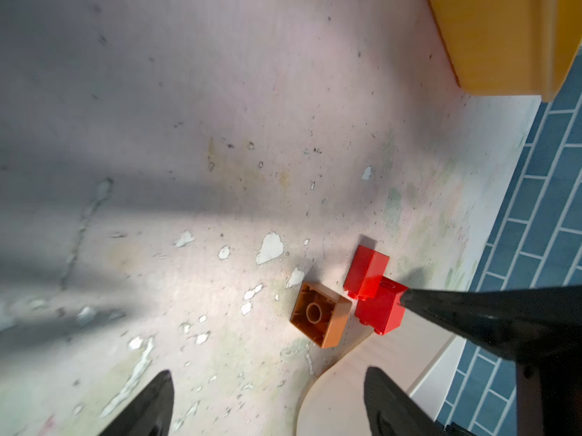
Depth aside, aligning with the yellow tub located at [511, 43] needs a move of sixteen centimetres right and twelve centimetres up.
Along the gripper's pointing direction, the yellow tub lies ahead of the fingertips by fourteen centimetres.
